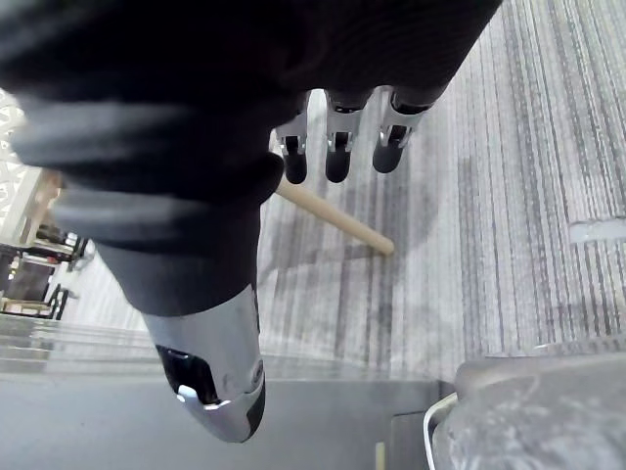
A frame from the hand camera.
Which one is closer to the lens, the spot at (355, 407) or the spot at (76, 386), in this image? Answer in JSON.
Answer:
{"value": "spot at (76, 386)"}
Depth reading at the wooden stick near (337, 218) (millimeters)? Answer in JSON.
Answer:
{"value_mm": 450}
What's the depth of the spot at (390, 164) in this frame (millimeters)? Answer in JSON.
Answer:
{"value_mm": 174}
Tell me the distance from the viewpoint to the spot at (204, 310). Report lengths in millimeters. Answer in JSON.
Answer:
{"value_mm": 62}
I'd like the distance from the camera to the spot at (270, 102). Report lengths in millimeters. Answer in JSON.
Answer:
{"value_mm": 53}
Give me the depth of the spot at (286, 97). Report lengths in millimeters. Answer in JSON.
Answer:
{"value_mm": 56}
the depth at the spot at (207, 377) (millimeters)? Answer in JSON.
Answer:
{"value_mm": 70}
